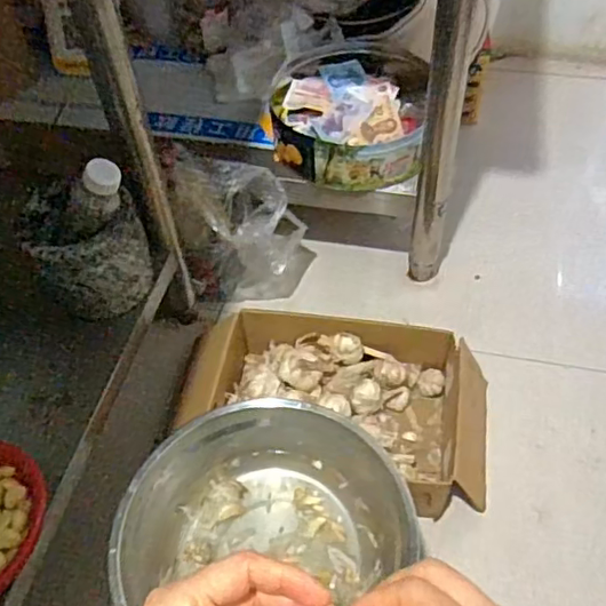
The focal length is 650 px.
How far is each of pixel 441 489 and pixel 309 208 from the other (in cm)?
54.5

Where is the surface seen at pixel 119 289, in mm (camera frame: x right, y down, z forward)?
(-232, -17, 817)

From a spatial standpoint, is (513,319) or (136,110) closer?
(136,110)

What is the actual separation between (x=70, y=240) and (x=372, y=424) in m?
0.466

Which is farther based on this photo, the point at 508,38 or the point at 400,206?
the point at 508,38

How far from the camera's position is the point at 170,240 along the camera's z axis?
907 mm

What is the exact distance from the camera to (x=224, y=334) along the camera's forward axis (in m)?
0.927

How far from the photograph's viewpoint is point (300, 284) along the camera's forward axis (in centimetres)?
112.9

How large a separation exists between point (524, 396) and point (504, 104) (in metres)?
0.758

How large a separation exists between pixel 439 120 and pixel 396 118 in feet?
0.538

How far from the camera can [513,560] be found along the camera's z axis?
2.699ft

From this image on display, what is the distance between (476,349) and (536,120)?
0.636m

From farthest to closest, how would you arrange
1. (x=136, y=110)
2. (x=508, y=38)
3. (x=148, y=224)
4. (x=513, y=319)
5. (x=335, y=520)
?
(x=508, y=38), (x=513, y=319), (x=148, y=224), (x=136, y=110), (x=335, y=520)

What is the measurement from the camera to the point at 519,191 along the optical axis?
127.0 centimetres

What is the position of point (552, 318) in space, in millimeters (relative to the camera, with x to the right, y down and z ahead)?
(418, 26, 1080)

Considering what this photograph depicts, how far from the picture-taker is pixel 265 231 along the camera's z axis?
95.6cm

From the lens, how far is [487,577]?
32.00 inches

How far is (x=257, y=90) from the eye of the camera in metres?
1.141

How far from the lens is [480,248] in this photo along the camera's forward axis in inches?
45.67

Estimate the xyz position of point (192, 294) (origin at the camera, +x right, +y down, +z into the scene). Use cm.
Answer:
(-17.5, -1.4, 102.6)

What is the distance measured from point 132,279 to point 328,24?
59.6 cm

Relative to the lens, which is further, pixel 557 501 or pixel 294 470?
pixel 557 501

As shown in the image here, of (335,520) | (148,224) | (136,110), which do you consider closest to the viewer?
(335,520)
